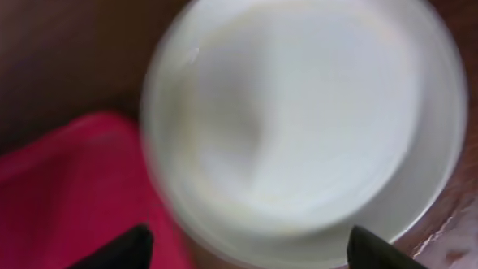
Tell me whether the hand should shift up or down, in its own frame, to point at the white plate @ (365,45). up
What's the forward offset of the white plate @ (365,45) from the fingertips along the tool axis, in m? approx. 0.107 m
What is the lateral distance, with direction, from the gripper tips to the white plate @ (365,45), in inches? 2.9 in to the right
